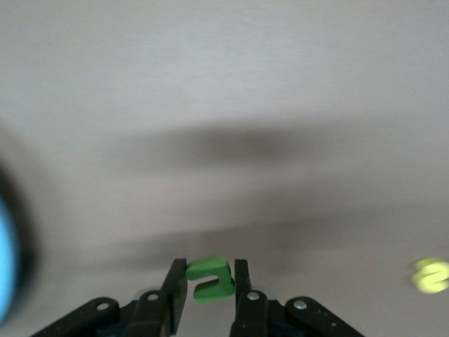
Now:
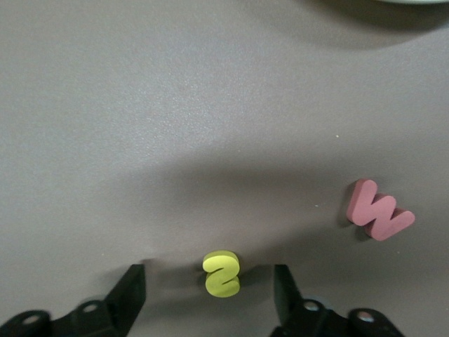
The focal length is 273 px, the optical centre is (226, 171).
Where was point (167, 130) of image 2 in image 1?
[424, 165]
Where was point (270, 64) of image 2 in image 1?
out of view
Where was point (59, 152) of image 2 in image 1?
[337, 169]
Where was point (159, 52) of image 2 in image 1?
[439, 105]
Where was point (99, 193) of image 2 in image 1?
[357, 204]
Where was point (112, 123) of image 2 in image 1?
[384, 153]
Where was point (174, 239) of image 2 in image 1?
[401, 244]
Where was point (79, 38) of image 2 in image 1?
[379, 83]
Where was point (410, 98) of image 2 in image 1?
out of view
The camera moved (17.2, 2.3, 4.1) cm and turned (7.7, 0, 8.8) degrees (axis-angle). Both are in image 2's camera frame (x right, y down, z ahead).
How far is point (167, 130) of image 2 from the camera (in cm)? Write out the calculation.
In image 1: (424, 165)
Lens distortion: small
Corrected for the turn = (424, 165) rotated by (-7.7, 0, -8.8) degrees = (423, 171)
Parallax in x = 423 - 167 = 256 px
Pixels from centre = 423 - 226 = 197 px
Depth = (focal length * move right - pixels from centre * move ahead) / parallax = (273 * 17.2 - 197 * 4.1) / 256 = (4695.6 - 807.7) / 256 = 3887.9 / 256 = 15.2 cm
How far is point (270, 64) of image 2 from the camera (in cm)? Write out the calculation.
In image 1: out of view, so can't triangulate
Depth: about 14.6 cm
